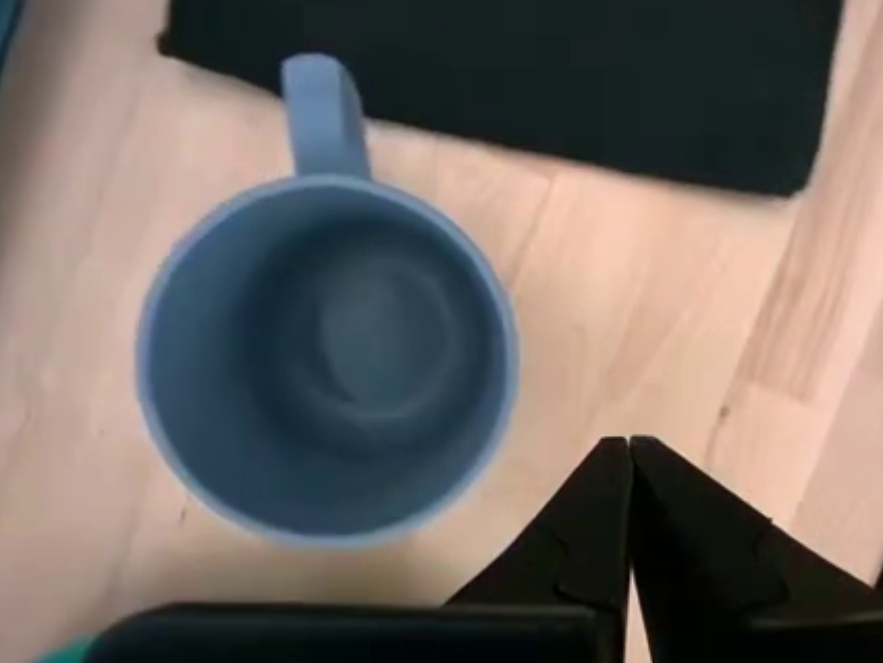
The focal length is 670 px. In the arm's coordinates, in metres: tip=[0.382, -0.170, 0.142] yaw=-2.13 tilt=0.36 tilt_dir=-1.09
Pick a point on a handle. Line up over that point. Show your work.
Handle: at (325, 121)
Spot straight below the gripper: (499, 388)
Error right in the picture ≈ -0.052 m
Error up in the picture ≈ 0.071 m
Picture right, in the arm's axes = (cos(yaw), sin(yaw)) = (cos(-2.13), sin(-2.13)) = (-0.531, -0.848)
Picture up, in the arm's axes = (-sin(yaw), cos(yaw)) = (0.848, -0.531)
Move = error right * picture right + error up * picture up = -0.052 * (-0.531, -0.848) + 0.071 * (0.848, -0.531) = (0.088, 0.006) m
Target = tip + move = (0.382, -0.170) + (0.088, 0.006) = (0.470, -0.164) m
Distance to move = sqrt(0.088^2 + 0.006^2) = 0.088 m
Lined up to begin with (within 0.02 m)? 0.088 >= 0.02, so no
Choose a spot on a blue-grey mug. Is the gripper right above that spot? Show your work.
Blue-grey mug: at (325, 366)
Spot straight below the gripper: (499, 388)
Error right in the picture ≈ -0.062 m
Error up in the picture ≈ 0.008 m
Picture right, in the arm's axes = (cos(yaw), sin(yaw)) = (cos(-2.13), sin(-2.13)) = (-0.531, -0.848)
Picture up, in the arm's axes = (-sin(yaw), cos(yaw)) = (0.848, -0.531)
Move = error right * picture right + error up * picture up = -0.062 * (-0.531, -0.848) + 0.008 * (0.848, -0.531) = (0.040, 0.048) m
Target = tip + move = (0.382, -0.170) + (0.040, 0.048) = (0.422, -0.122) m
Distance to move = sqrt(0.040^2 + 0.048^2) = 0.062 m
Lined up (within 0.02 m)? 0.062 >= 0.02, so no
